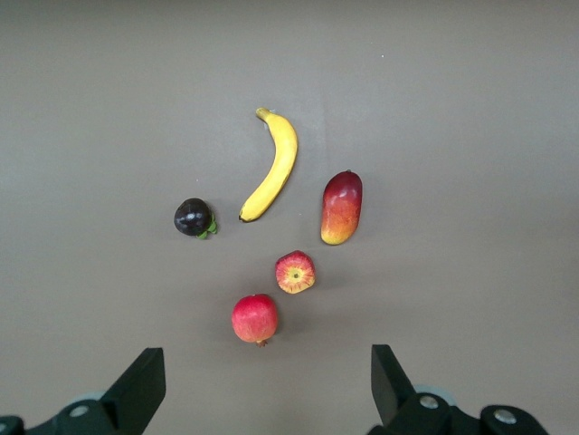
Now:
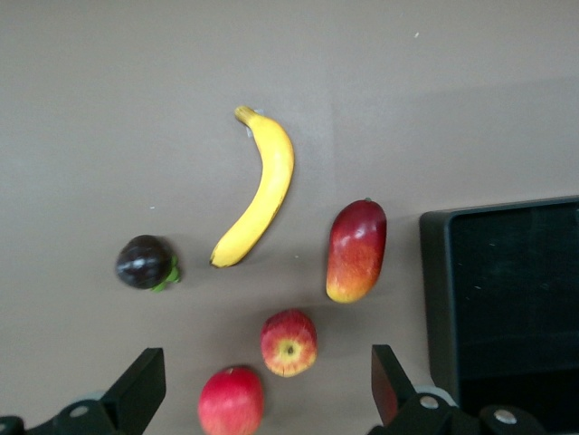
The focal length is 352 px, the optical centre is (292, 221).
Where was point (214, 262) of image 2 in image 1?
[242, 216]
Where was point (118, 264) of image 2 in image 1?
[176, 217]
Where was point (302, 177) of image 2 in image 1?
[303, 157]
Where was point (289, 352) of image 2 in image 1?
[295, 276]
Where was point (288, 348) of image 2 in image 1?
[294, 274]
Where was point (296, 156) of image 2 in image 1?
[299, 142]
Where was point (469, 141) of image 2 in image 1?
[421, 130]
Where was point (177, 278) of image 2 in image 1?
[215, 230]
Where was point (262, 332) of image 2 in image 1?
[276, 263]
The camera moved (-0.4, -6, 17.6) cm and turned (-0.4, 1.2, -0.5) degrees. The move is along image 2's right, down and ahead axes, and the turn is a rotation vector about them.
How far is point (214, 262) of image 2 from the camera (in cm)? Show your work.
In image 1: (242, 216)
Lens distortion: small
Corrected for the turn = (242, 216) rotated by (0.4, -1.2, 0.5) degrees = (235, 213)
Shift in y = 213 - 262 = -49 px
Pixels from centre = 213 - 221 = -8 px
Depth = (focal length * move down - pixels from centre * move ahead) / shift = (352 * (-6) - (-8) * 17.6) / (-49) = (-2112 - (-140.8)) / (-49) = -1971.2 / (-49) = 40.2 cm
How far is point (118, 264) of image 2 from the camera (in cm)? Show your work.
In image 1: (176, 217)
Lens distortion: small
Corrected for the turn = (176, 217) rotated by (0.4, -1.2, 0.5) degrees = (168, 213)
Shift in y = 213 - 264 = -51 px
Pixels from centre = 213 - 221 = -8 px
Depth = (focal length * move down - pixels from centre * move ahead) / shift = (352 * (-6) - (-8) * 17.6) / (-51) = (-2112 - (-140.8)) / (-51) = -1971.2 / (-51) = 38.7 cm
